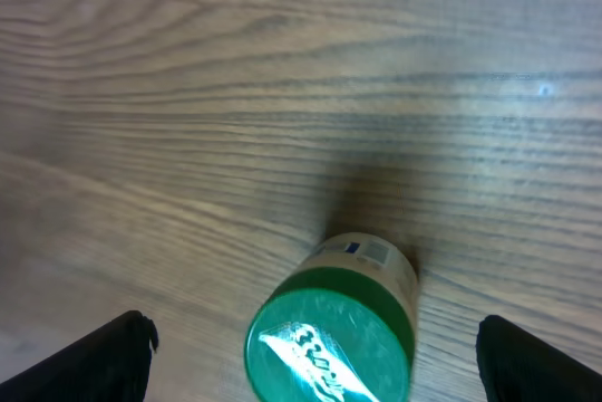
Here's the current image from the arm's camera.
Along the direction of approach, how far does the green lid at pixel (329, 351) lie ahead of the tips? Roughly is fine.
0.02 m
